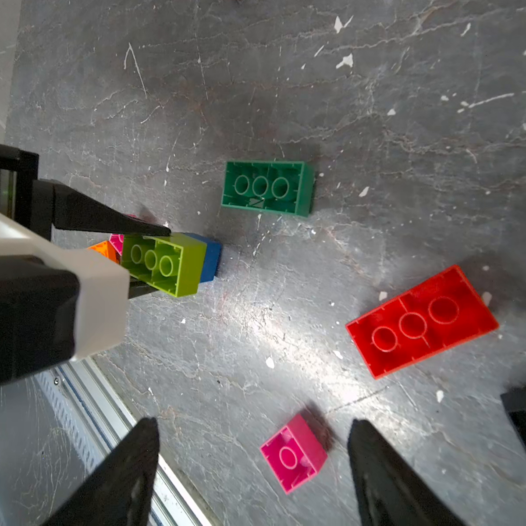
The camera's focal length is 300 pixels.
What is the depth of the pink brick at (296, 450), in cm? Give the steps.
True span ≈ 3.8 cm
Edges: (271, 468), (316, 438)
Span in pixels = √((316 - 271)² + (468 - 438)²) = 54 px
Depth = focal length × true span / span in pixels = 300 × 3.8 / 54 = 21.1 cm
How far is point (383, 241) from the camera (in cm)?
18.6
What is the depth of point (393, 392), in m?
0.19
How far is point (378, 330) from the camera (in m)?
0.17
